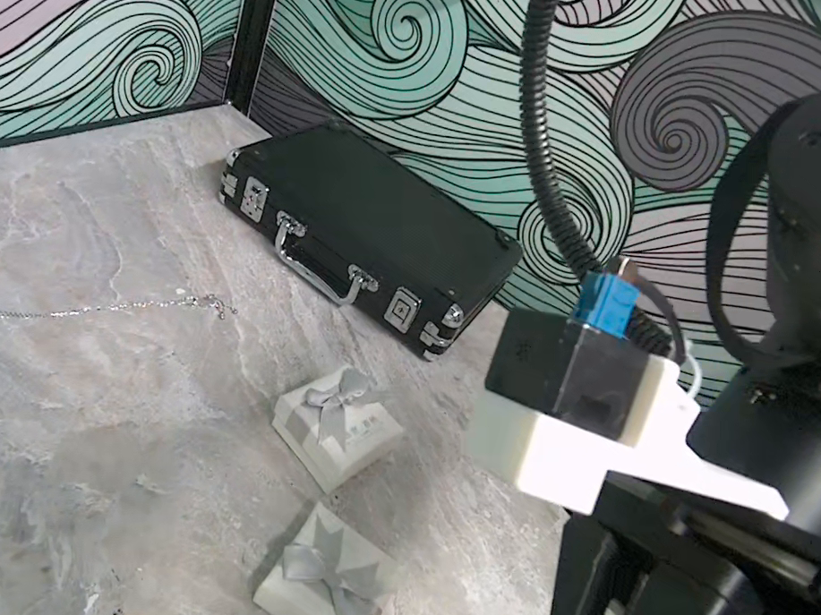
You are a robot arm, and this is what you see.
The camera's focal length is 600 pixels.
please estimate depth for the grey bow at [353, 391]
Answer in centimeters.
47.1 cm
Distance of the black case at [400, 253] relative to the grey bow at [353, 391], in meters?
0.177 m
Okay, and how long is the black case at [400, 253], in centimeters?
29.1 cm
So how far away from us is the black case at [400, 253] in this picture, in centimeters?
59.7 cm
